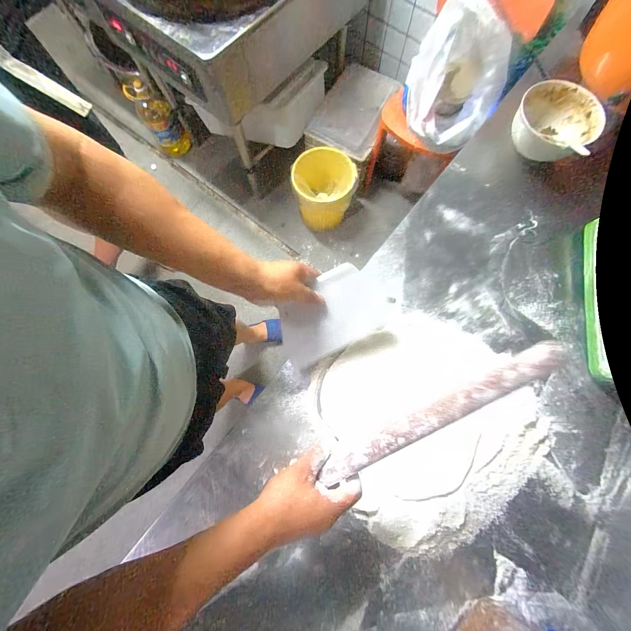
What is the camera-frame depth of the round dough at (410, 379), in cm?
49.2
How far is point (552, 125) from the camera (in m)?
0.549
